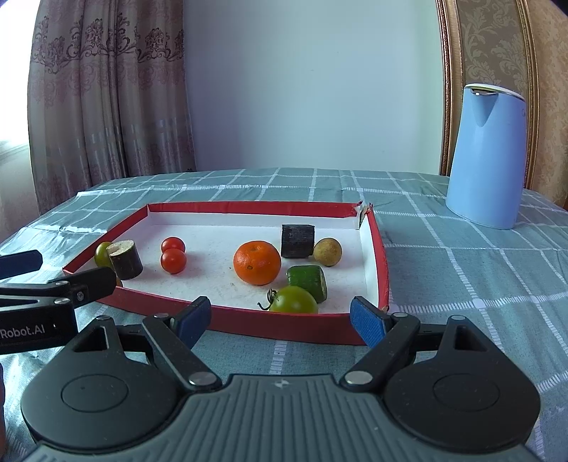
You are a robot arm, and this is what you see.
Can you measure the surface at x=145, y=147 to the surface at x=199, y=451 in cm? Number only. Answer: 125.6
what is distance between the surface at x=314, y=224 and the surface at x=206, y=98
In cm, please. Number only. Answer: 119.8
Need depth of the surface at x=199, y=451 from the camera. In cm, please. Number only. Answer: 3.4
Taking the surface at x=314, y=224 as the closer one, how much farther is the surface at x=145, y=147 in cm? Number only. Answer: 69.9
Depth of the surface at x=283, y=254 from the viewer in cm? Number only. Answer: 27.8
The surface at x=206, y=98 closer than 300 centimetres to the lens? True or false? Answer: true
